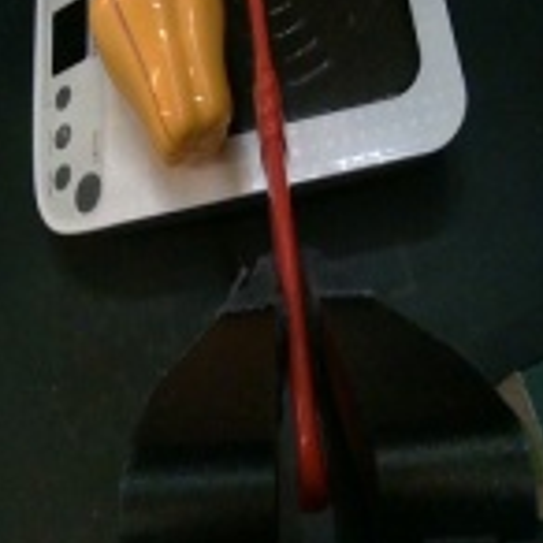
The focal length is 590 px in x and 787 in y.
Which sits in front relative to the camera, the spot at (206,213) or the spot at (217,407)?
The spot at (217,407)
Which sits in front relative to the camera, the spot at (474,1) or the spot at (217,344)?
The spot at (217,344)
Which sits in front relative to the camera, the spot at (206,5) or the spot at (414,537)?
The spot at (414,537)
For this image, determine the depth of the spot at (5,403). [centimetres]
Roughly 24.7 cm
